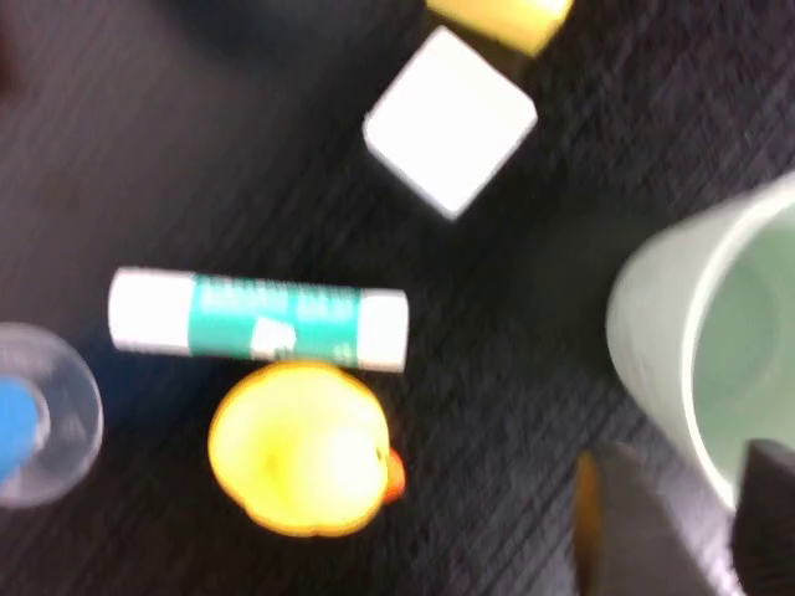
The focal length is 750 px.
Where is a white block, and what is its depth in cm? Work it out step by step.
Location: (451, 118)
Edges: (401, 178), (493, 68)
Apparent size = sqrt((493 - 401)^2 + (178 - 68)^2) = 143 px
Real size ≈ 3.8 cm
Distance = focal length * real size / apparent size = 750 * 3.8 / 143 = 19.9 cm
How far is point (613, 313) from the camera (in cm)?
22.5
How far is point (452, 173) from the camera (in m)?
0.203
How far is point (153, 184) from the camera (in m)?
0.227
